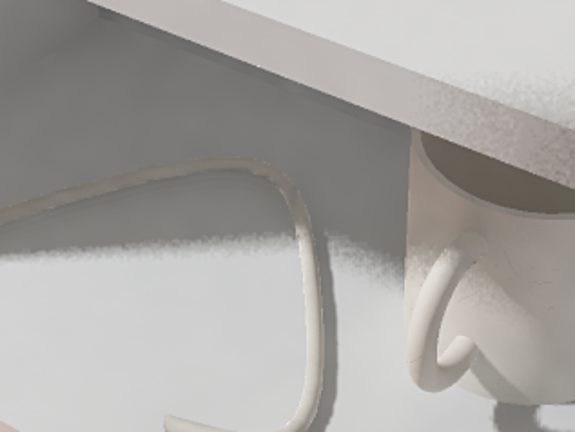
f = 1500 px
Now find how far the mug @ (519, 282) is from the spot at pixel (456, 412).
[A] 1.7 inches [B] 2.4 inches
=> B
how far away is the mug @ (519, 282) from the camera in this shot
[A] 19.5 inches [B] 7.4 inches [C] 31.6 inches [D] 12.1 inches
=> A
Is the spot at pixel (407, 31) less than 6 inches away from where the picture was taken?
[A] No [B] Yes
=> A
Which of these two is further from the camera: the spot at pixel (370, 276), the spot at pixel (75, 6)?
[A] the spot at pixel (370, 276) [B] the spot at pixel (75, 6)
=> B
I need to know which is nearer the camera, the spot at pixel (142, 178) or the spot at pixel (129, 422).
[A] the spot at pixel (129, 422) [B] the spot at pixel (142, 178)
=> A
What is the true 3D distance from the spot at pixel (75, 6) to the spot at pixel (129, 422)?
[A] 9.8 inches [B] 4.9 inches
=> A
